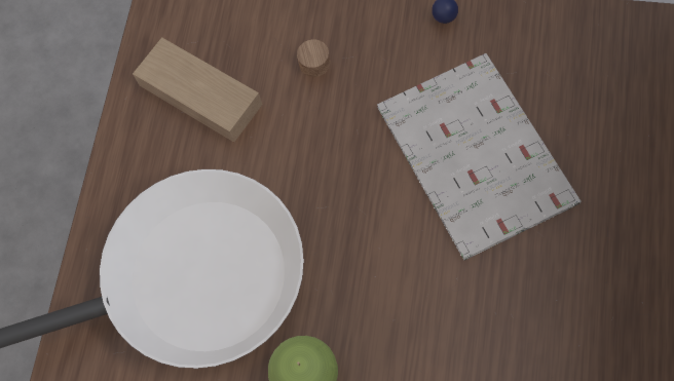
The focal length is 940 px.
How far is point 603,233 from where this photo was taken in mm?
1119

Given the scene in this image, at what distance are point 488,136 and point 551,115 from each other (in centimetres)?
8.5

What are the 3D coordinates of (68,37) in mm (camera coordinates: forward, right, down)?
(2288, -656, -374)

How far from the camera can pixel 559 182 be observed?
113.7 centimetres

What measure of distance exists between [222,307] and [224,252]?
0.225ft

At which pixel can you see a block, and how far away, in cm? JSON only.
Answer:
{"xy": [198, 89], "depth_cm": 119.3}

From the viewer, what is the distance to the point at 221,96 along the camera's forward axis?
118.7 cm

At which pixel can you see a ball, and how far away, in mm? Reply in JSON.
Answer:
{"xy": [445, 9], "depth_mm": 1209}

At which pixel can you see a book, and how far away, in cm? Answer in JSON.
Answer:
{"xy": [477, 156], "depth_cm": 115.7}

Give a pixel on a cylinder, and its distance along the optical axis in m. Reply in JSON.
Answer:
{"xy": [313, 58], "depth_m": 1.205}

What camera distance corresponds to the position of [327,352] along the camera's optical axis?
40.76 inches

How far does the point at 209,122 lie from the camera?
119.0cm

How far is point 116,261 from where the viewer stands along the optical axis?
1122mm

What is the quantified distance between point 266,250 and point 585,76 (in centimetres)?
45.6

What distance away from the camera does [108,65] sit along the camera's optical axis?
2250mm

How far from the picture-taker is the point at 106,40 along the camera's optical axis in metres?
2.276

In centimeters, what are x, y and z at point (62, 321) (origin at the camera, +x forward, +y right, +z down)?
(107.5, -31.4, 15.0)

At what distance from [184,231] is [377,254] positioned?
0.238 metres
